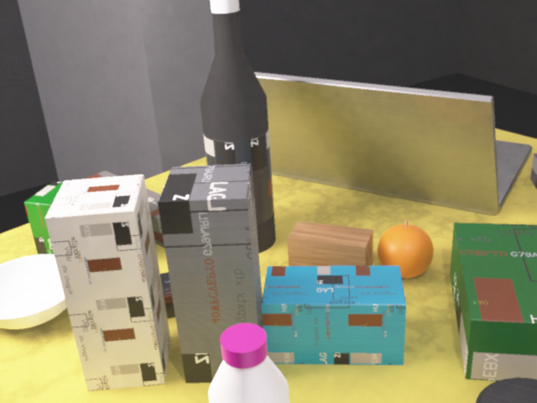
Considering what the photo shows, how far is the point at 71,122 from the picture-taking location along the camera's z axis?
202.2cm

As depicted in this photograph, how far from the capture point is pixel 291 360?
2.006 feet

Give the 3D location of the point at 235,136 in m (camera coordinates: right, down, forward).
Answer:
(-0.037, -0.072, 0.722)

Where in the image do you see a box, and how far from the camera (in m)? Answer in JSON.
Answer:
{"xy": [211, 259], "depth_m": 0.537}

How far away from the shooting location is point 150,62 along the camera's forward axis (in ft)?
5.09

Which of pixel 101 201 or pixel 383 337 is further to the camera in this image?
pixel 383 337

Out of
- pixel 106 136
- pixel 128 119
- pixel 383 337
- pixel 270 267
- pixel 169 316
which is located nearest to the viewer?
pixel 383 337

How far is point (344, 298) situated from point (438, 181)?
0.31 meters

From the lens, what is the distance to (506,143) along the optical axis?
3.335ft

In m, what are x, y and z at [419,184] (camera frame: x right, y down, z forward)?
(0.197, -0.022, 0.853)

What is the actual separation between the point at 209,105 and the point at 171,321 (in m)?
0.24

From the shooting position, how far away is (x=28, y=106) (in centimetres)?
291.5

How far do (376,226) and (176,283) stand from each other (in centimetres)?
36.2

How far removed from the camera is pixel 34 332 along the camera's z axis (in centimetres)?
68.3

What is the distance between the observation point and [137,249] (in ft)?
1.75

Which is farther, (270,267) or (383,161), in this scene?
(383,161)

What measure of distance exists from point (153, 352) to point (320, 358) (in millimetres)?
154

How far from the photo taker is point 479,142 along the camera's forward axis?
732 mm
